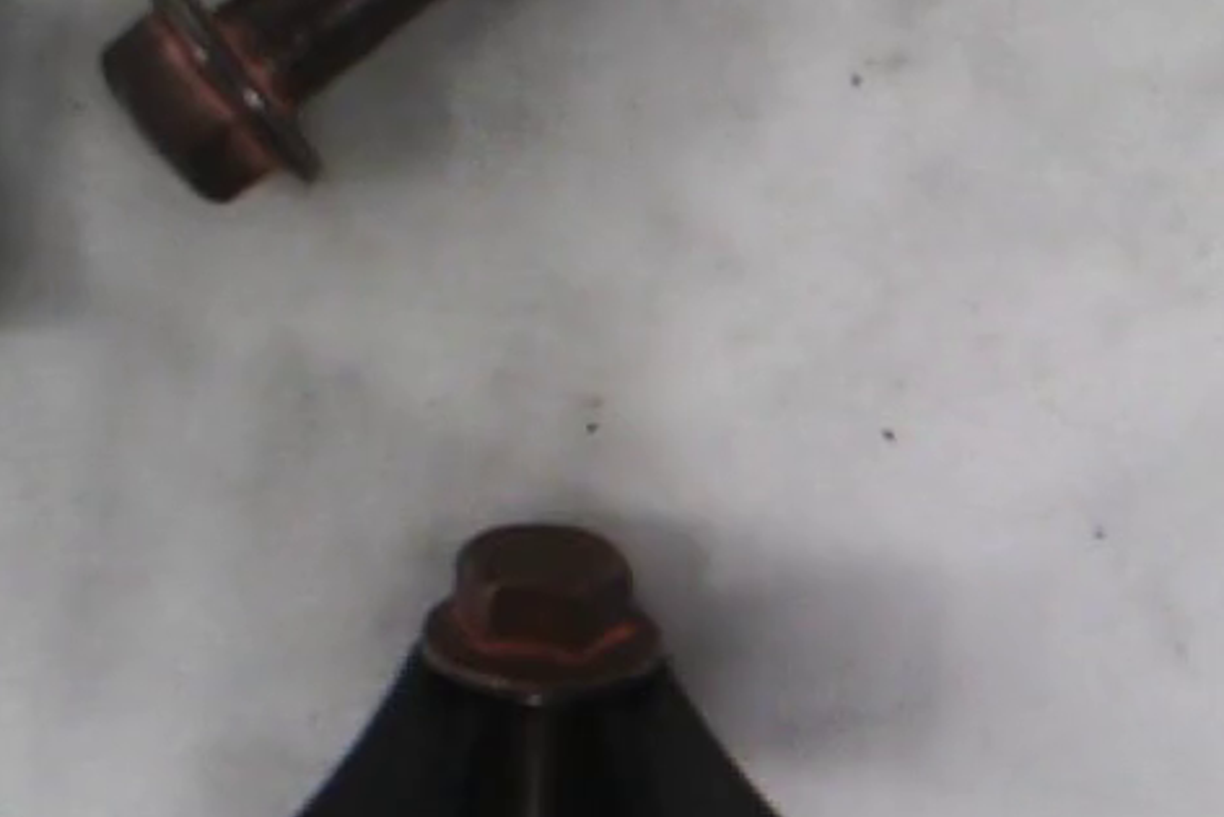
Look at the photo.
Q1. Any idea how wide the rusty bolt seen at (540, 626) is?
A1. 1.8 cm

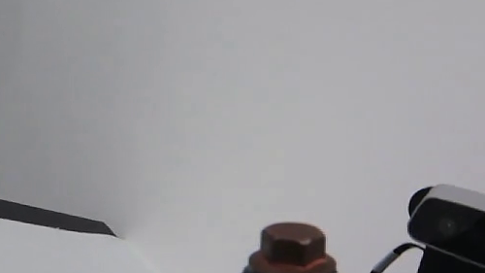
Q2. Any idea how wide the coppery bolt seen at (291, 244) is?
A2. 1.5 cm

